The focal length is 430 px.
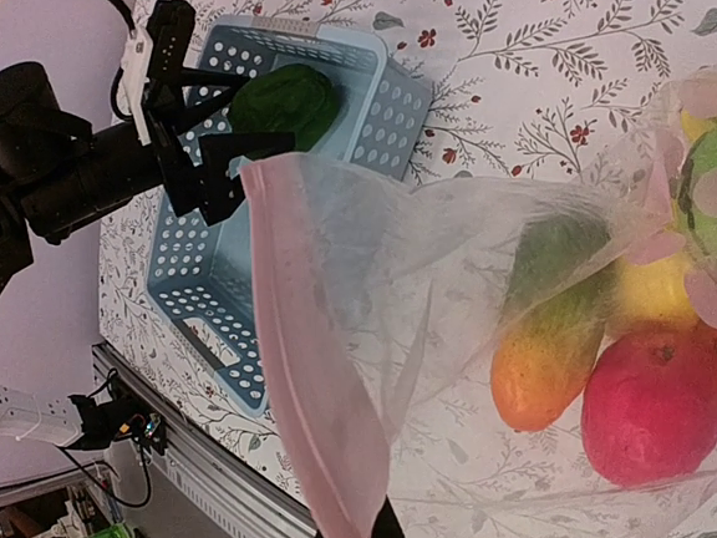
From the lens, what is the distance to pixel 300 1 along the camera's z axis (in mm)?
374

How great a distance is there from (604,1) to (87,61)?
81.0 cm

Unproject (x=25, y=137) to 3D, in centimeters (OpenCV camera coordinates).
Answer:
(-19.5, -7.8, 18.8)

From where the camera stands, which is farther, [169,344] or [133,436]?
[133,436]

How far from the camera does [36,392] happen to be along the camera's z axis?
664 millimetres

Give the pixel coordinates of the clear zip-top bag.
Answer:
[412,264]

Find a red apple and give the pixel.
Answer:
(657, 402)

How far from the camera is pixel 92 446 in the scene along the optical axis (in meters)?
0.53

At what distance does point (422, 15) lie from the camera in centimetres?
30.0

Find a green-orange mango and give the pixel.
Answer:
(550, 340)

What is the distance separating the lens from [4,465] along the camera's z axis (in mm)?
595

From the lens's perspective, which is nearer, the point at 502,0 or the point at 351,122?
the point at 502,0

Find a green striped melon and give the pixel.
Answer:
(715,193)

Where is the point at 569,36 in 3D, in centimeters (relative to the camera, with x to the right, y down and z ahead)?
(14.5, -16.0, 23.8)

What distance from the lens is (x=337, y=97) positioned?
1.128 feet

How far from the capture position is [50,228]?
246 mm

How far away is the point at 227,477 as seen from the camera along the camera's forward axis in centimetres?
49.7

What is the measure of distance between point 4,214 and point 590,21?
0.41 metres

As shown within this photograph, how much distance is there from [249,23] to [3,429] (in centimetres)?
53.8

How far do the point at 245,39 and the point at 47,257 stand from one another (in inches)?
23.44

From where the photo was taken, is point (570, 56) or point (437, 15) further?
point (437, 15)

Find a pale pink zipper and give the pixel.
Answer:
[308, 391]
